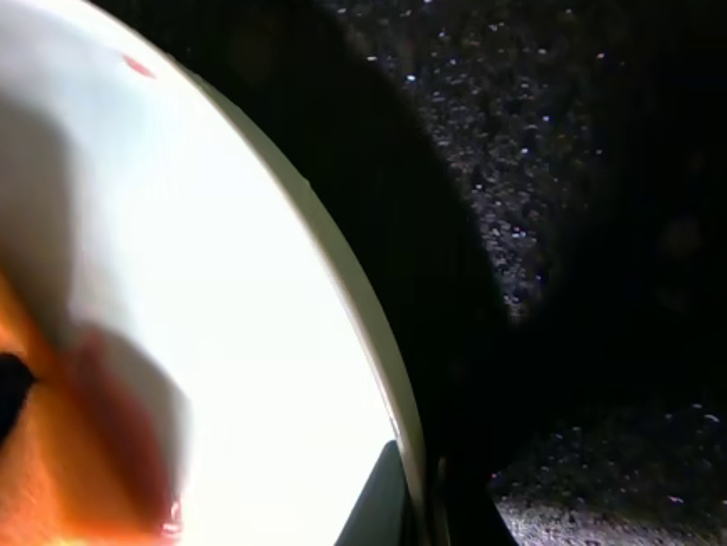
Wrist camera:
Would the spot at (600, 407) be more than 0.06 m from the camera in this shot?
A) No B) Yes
B) Yes
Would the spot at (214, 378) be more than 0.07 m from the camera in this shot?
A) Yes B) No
A) Yes
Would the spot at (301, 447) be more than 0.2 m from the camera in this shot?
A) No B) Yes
A) No
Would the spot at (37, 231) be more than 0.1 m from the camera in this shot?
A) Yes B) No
A) Yes
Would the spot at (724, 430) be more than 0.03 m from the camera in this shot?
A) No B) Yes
B) Yes
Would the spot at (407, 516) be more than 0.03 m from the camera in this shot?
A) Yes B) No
A) Yes
